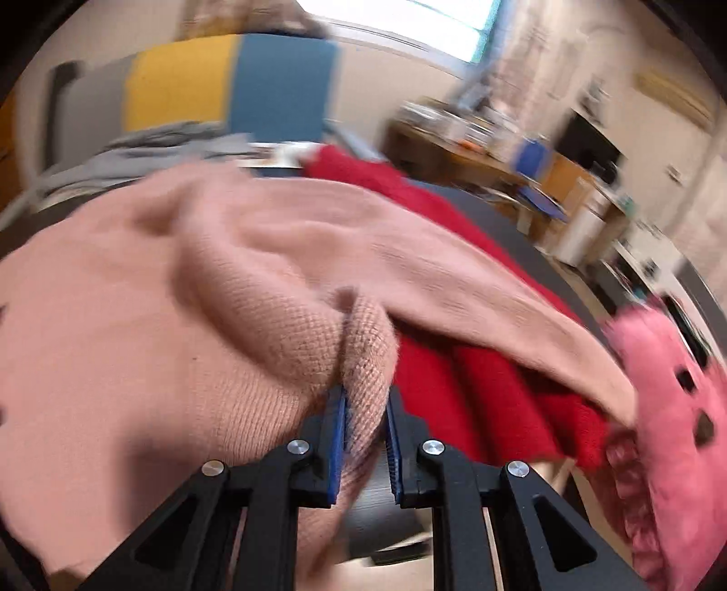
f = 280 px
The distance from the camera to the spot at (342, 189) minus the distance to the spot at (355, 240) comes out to 49 mm.
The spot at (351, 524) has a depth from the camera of 132 mm.
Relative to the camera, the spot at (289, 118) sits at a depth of 768 mm.
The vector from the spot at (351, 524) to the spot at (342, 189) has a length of 273 mm.
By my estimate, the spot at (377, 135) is 1179 mm from the camera.
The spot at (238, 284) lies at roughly 142 mm from the camera.
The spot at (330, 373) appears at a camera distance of 120 mm.
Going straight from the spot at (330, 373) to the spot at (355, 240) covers 116 mm.
